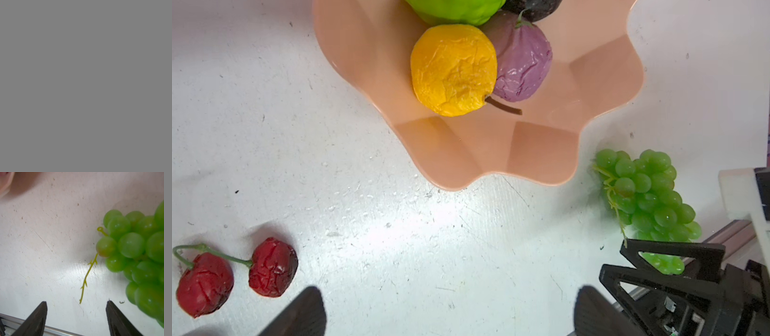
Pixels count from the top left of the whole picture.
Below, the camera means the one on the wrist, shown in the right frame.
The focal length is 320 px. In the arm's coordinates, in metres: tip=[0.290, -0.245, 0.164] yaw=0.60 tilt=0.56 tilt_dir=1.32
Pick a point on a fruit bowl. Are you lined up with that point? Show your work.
Fruit bowl: pixel (366, 45)
Where the gripper would land: (352, 181)
Error right in the picture ≈ 0.003 m
Error up in the picture ≈ 0.085 m
Picture right, in the arm's axes = (cos(yaw), sin(yaw)) = (cos(0.60), sin(0.60)) = (0.825, 0.565)
Picture up, in the arm's axes = (-sin(yaw), cos(yaw)) = (-0.565, 0.825)
Move = error right × picture right + error up × picture up = 0.003 × (0.825, 0.565) + 0.085 × (-0.565, 0.825) = (-0.046, 0.072) m
Goal = tip + move = (0.290, -0.245) + (-0.046, 0.072) = (0.244, -0.173) m
Length of the move = √((-0.046)² + 0.072²) = 0.085 m
Lined up (within 0.02 m)? 0.085 ≥ 0.02, so no
